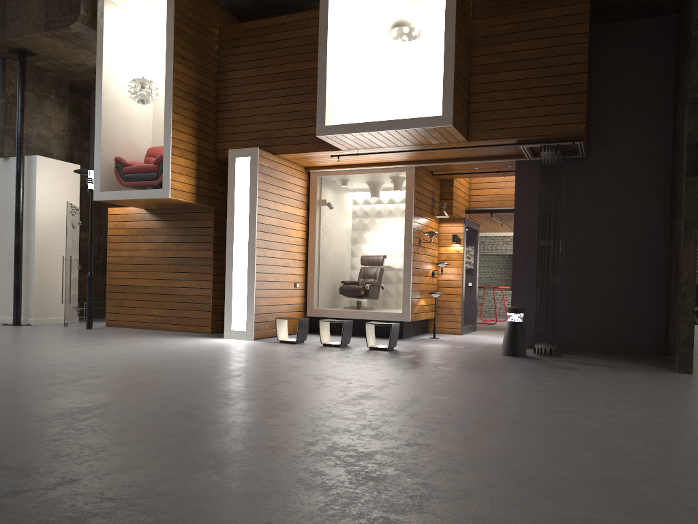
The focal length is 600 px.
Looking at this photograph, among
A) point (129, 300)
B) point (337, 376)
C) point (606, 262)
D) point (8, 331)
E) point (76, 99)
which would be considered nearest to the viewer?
point (337, 376)

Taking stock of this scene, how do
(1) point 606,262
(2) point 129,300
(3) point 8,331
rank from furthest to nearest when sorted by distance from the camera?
(2) point 129,300 > (3) point 8,331 > (1) point 606,262

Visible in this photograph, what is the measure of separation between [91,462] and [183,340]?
6.34 meters

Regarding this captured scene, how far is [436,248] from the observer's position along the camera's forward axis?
1188cm

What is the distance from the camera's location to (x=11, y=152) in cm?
1172

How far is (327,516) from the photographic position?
248cm

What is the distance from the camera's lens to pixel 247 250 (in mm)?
9708

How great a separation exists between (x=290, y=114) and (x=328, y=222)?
2377mm

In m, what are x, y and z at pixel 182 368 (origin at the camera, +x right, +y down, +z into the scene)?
(-1.77, 0.81, 6.43)

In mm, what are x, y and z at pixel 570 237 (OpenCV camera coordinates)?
(3494, -870, 9538)

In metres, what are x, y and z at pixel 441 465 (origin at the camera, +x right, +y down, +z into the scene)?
(0.49, 0.92, 3.22)

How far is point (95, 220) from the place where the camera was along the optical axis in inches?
538

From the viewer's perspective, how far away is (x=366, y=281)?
39.4 ft

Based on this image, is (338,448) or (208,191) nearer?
(338,448)

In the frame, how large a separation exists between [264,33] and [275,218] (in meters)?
3.11

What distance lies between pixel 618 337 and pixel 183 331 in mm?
7285

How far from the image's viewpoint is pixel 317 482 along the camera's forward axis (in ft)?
9.48

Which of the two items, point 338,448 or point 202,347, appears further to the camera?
point 202,347

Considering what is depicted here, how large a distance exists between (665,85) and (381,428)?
780cm

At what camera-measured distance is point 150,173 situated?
9.84 metres

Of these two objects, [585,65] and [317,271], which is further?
[317,271]

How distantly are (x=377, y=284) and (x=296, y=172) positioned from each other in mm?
2648

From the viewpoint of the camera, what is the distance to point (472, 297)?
42.7 ft
